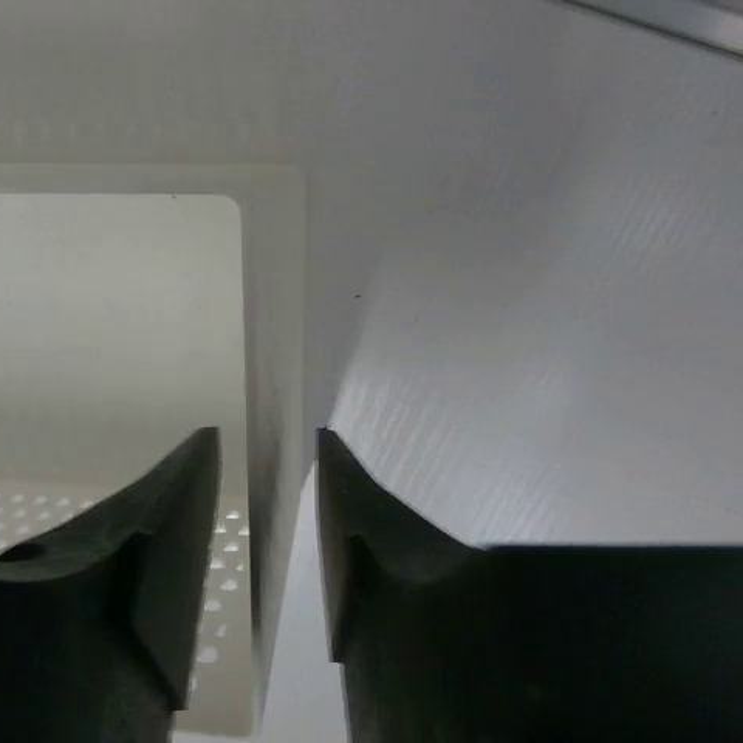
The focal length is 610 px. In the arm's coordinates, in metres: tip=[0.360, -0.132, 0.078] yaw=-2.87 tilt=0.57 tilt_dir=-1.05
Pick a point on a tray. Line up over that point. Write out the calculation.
Tray: pixel (276, 310)
Going straight down, the gripper lands at: (302, 365)
Error right in the picture ≈ -0.009 m
Error up in the picture ≈ 0.019 m
Picture right, in the arm's axes = (cos(yaw), sin(yaw)) = (cos(-2.87), sin(-2.87)) = (-0.963, -0.268)
Picture up, in the arm's axes = (-sin(yaw), cos(yaw)) = (0.268, -0.963)
Move = error right × picture right + error up × picture up = -0.009 × (-0.963, -0.268) + 0.019 × (0.268, -0.963) = (0.014, -0.016) m
Goal = tip + move = (0.360, -0.132) + (0.014, -0.016) = (0.374, -0.148) m
Length of the move = √(0.014² + (-0.016)²) = 0.021 m
Lined up before the move (within 0.02 m)? 0.021 ≥ 0.02, so no
